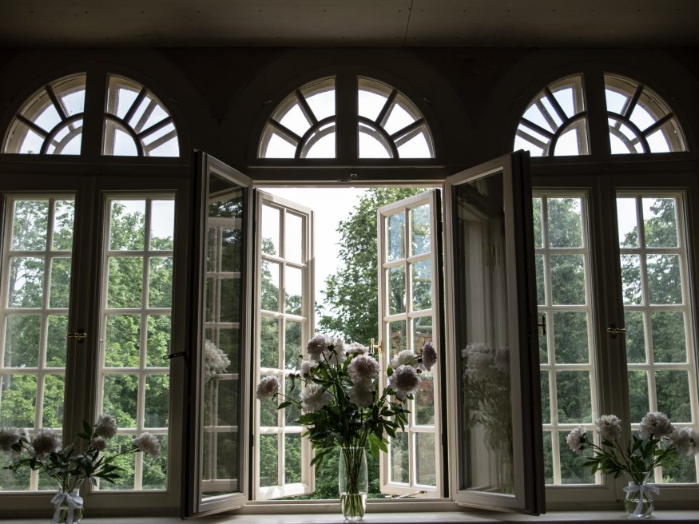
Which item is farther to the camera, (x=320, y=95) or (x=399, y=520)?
(x=320, y=95)

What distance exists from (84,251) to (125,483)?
4.22 ft

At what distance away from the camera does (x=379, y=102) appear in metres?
4.22

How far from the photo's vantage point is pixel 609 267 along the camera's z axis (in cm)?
392

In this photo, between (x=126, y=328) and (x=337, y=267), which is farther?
(x=337, y=267)

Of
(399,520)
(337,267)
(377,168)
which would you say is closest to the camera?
(399,520)

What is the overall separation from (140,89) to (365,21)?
1.40 meters

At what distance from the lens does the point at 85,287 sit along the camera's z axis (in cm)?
386

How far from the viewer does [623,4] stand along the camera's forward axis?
3.76 metres

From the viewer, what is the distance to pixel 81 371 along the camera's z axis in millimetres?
3781

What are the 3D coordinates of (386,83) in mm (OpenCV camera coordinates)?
(220, -1067, 4155)

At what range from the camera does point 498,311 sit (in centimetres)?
362

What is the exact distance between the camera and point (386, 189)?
34.4ft

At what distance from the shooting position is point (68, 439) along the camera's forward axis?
3719 mm

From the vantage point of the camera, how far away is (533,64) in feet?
13.7

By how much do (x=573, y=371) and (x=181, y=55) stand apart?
2930 mm

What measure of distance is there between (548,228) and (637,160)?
26.1 inches

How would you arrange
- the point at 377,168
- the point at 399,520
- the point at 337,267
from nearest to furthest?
the point at 399,520
the point at 377,168
the point at 337,267

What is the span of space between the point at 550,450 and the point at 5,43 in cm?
390

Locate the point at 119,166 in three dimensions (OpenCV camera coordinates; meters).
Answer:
(-1.32, -0.55, 4.01)

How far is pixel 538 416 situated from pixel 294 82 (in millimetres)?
2336

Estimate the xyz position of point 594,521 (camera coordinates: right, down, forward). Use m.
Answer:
(1.19, 1.26, 3.36)
